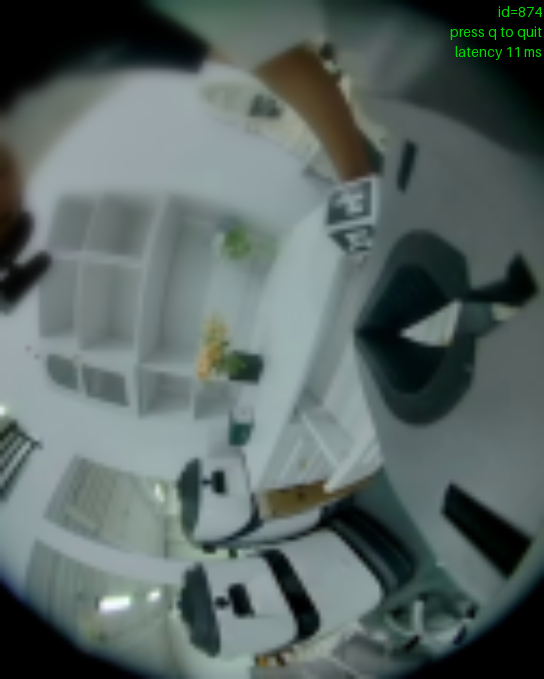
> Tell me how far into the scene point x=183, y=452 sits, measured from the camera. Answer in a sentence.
From where the picture was taken, point x=183, y=452 is about 106.7 centimetres away.
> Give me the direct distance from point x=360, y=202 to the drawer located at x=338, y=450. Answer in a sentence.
distance from point x=360, y=202 to the drawer located at x=338, y=450 is roughly 41.2 centimetres
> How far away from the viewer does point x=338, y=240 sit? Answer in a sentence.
Relative to the camera, point x=338, y=240 sits at a depth of 15.9 centimetres.
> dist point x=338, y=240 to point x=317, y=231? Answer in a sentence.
The actual distance between point x=338, y=240 and point x=317, y=231 is close to 31.5 centimetres.
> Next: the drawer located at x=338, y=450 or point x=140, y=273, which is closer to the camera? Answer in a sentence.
From the camera's viewpoint, the closer of the drawer located at x=338, y=450 and point x=140, y=273 is the drawer located at x=338, y=450.
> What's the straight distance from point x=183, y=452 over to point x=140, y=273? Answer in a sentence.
The distance separating point x=183, y=452 and point x=140, y=273 is roughly 135.2 centimetres.
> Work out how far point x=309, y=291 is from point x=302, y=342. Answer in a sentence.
Measured in 3D, the distance from point x=309, y=291 to point x=302, y=342 is 12.7 centimetres.
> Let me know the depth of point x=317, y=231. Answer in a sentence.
Point x=317, y=231 has a depth from the camera of 39.8 centimetres.
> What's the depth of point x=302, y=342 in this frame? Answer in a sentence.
Relative to the camera, point x=302, y=342 sits at a depth of 37.6 centimetres.
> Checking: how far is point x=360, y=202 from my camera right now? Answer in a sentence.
From where the picture was taken, point x=360, y=202 is about 11.7 centimetres away.
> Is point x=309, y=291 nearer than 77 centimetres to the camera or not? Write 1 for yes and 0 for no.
1
